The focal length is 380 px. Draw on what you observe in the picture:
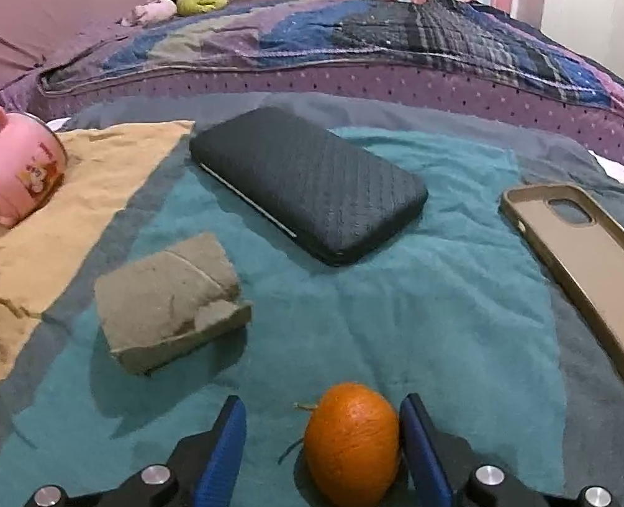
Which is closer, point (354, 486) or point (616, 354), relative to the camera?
point (354, 486)

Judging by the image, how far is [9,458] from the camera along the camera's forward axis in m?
0.103

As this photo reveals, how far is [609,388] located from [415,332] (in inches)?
3.58

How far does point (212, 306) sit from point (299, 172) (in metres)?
0.110

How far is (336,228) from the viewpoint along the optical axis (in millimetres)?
185

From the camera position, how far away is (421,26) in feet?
2.430

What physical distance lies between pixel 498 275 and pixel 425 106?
61.0cm

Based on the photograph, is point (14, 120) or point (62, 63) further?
point (62, 63)

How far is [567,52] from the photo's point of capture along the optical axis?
0.811 metres

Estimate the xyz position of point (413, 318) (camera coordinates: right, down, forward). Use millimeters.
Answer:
(42, 26, 155)

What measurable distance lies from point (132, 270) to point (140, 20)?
5.412 feet

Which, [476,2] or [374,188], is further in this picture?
[476,2]

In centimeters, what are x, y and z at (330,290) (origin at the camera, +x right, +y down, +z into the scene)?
(0.8, 1.7, 17.0)

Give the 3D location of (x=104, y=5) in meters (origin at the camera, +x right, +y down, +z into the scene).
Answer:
(-1.040, -1.299, 1.433)

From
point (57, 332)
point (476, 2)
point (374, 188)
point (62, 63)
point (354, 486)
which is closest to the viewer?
point (354, 486)

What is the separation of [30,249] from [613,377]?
12.92 inches

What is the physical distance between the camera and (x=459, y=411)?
0.396 feet

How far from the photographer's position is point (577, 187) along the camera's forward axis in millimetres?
217

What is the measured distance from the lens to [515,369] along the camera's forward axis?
131 millimetres

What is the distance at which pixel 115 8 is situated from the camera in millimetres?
1500

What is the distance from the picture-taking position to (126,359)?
0.119 m

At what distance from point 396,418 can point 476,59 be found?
742 millimetres

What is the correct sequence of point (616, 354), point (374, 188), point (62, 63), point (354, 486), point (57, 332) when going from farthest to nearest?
point (62, 63) → point (374, 188) → point (57, 332) → point (616, 354) → point (354, 486)
